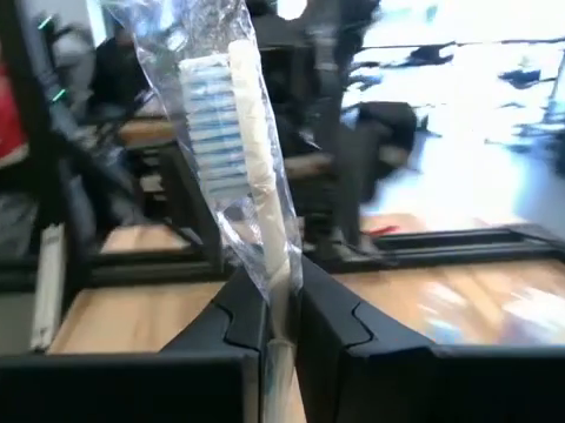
Prompt: pixel (157, 269) vs pixel (544, 141), which is further away
Response: pixel (544, 141)

Prompt: What distance is pixel (84, 182) from the camera at (cm)? No need to be exact. Just the number.
Response: 49

Prompt: Give the depth of pixel (518, 328) relative to the camera. [cm] No need to be exact. Just the number.
Response: 48

Prompt: Pixel (525, 58) vs pixel (451, 261): how much deeper into the scene is the first (cm)? No need to be exact. Just the number.
Response: 319

Prompt: depth of pixel (470, 94)
[cm] No need to be exact. Just the number.
Response: 401

Prompt: How much is the distance from pixel (544, 141) to pixel (518, 328) (cm)? No need to be exact. Just the number.
Response: 387

